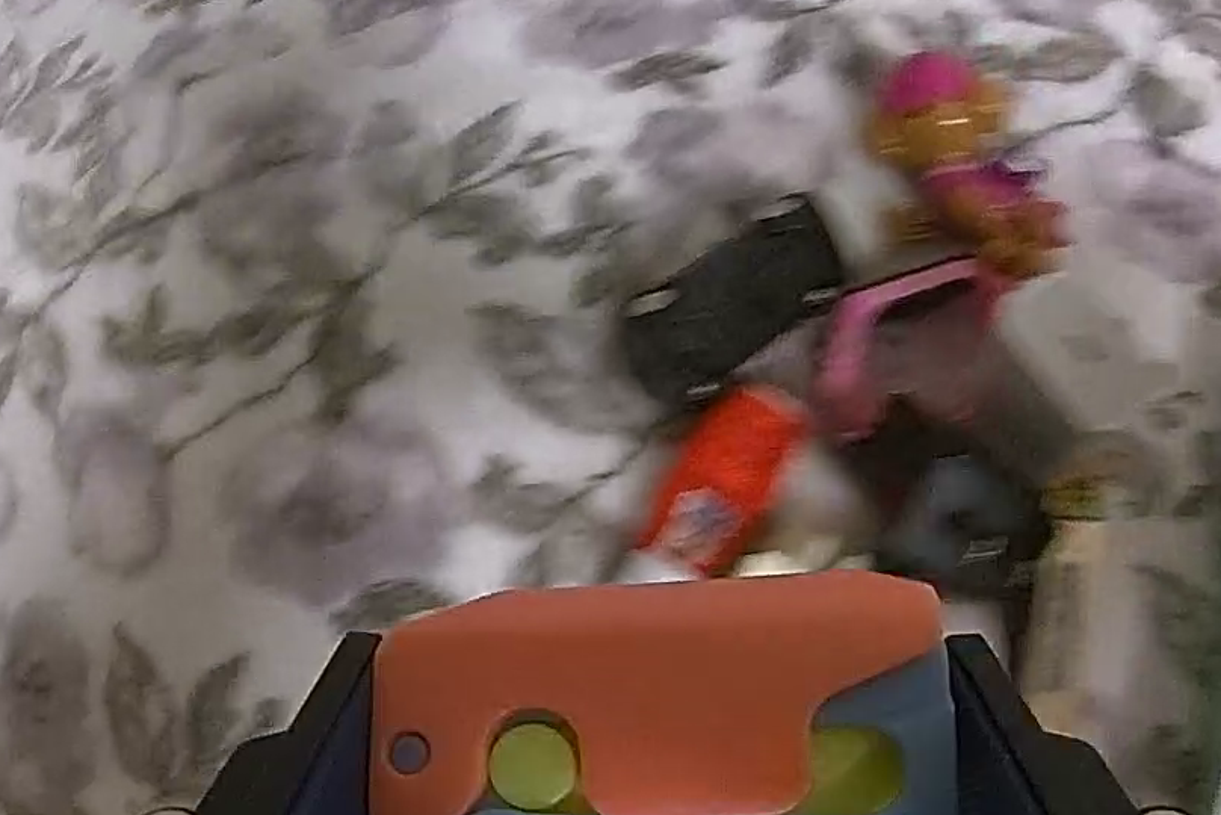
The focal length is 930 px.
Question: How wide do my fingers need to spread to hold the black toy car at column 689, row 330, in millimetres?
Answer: I'd say 32 millimeters.

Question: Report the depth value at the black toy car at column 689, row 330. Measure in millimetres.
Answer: Roughly 254 millimeters from the viewpoint.

